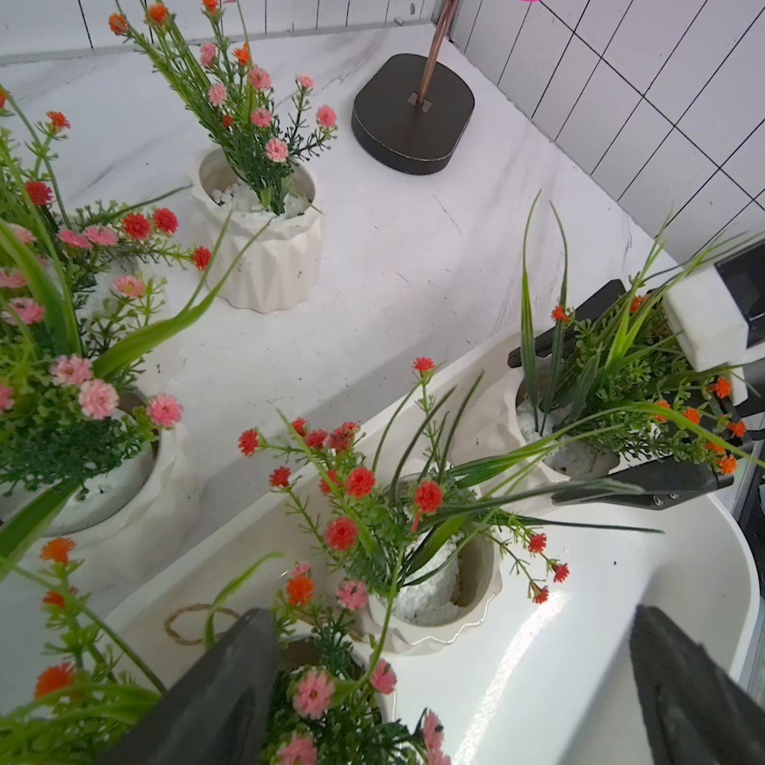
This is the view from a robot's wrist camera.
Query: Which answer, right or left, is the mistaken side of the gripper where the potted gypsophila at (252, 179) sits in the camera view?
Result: Right
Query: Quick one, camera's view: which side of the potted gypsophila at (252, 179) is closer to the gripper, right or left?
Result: Right
